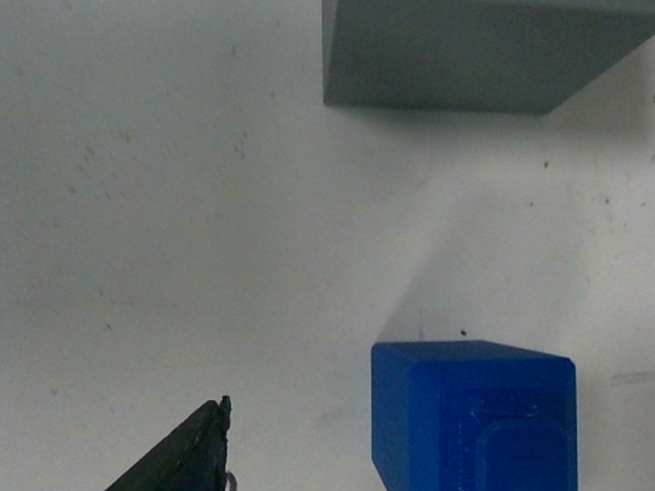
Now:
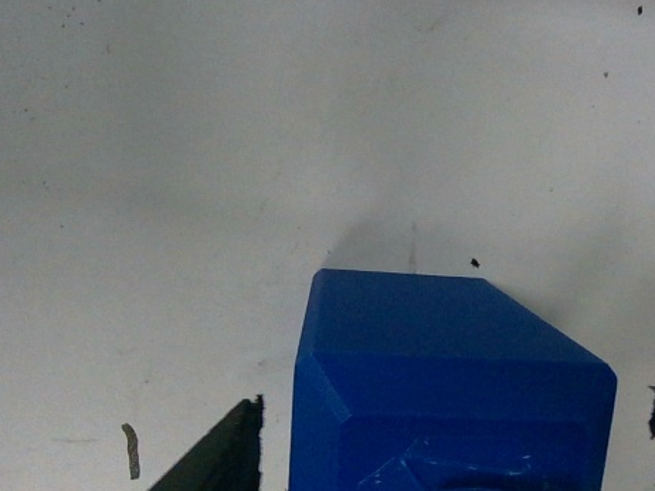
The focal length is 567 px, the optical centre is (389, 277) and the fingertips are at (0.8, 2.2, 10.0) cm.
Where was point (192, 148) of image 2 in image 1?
[270, 271]
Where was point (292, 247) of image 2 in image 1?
[341, 334]
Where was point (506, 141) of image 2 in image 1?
[475, 250]
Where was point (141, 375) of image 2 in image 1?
[238, 432]
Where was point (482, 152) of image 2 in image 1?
[460, 259]
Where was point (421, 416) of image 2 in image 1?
[478, 388]
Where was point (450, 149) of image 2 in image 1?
[439, 259]
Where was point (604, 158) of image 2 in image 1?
[539, 256]
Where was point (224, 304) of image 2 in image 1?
[296, 376]
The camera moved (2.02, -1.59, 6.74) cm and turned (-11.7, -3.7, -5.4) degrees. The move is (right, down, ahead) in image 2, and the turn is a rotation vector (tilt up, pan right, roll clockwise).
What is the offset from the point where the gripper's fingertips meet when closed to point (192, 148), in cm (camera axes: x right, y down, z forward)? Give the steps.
Same point in image 1: (270, 271)
Lens distortion: small
Without the rotation = (270, 271) rotated by (11.7, 3.7, 5.4) degrees = (312, 144)
Parallax in x = 312 - 192 = 120 px
Pixels from centre = 312 - 389 = -77 px
Depth = (focal length × move right - pixels from centre × move ahead) / parallax = (567 × 2.02 - (-77) × 6.74) / 120 = (1145.34 - (-518.98)) / 120 = 1664.32 / 120 = 13.9 cm
Right of the camera = (x - centre x) × depth / focal length = (192 - 389) × 13.9 / 567 = -4.8 cm
Down from the camera = (y - centre y) × depth / focal length = (148 - 277) × 13.9 / 567 = -3.2 cm
From the fingertips = (right, down, depth) - fingertips = (-4.8, -3.2, 13.9) - (0.8, 2.2, 10.0) = (-5.6, -5.4, 3.9) cm
Between the fingers? no
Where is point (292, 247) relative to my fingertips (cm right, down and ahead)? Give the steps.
Same point in image 1: (341, 334)
Lens distortion: small
Without the rotation = (341, 334) rotated by (11.7, 3.7, 5.4) degrees = (378, 215)
Parallax in x = 378 - 292 = 86 px
Pixels from centre = 378 - 389 = -11 px
Depth = (focal length × move right - pixels from centre × move ahead) / parallax = (567 × 2.02 - (-11) × 6.74) / 86 = (1145.34 - (-74.14)) / 86 = 1219.48 / 86 = 14.2 cm
Right of the camera = (x - centre x) × depth / focal length = (292 - 389) × 14.2 / 567 = -2.4 cm
Down from the camera = (y - centre y) × depth / focal length = (247 - 277) × 14.2 / 567 = -0.8 cm
From the fingertips = (right, down, depth) - fingertips = (-2.4, -0.8, 14.2) - (0.8, 2.2, 10.0) = (-3.2, -3.0, 4.2) cm
Between the fingers? no
